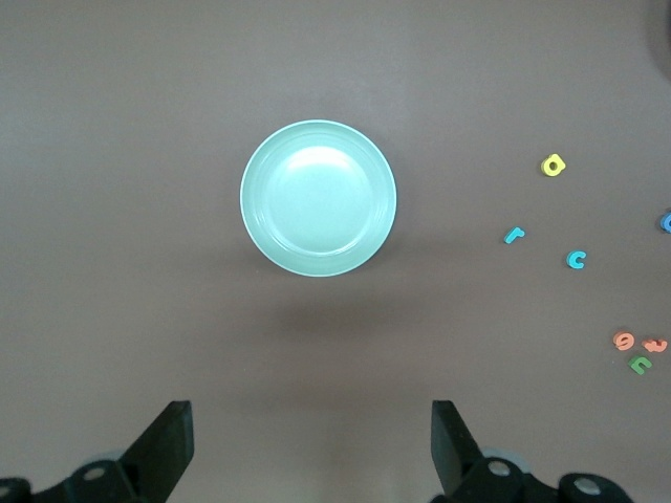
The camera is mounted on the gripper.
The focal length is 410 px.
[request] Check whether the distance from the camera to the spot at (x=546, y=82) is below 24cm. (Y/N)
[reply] N
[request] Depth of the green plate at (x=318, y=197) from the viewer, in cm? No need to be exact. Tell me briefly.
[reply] The green plate at (x=318, y=197) has a depth from the camera of 53cm.
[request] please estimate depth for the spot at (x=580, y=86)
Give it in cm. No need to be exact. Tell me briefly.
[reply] Along the camera's viewing axis, the spot at (x=580, y=86) is 51cm out.
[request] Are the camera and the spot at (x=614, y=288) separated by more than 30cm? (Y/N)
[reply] Y
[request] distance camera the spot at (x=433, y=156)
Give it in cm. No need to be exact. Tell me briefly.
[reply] The spot at (x=433, y=156) has a depth from the camera of 53cm.
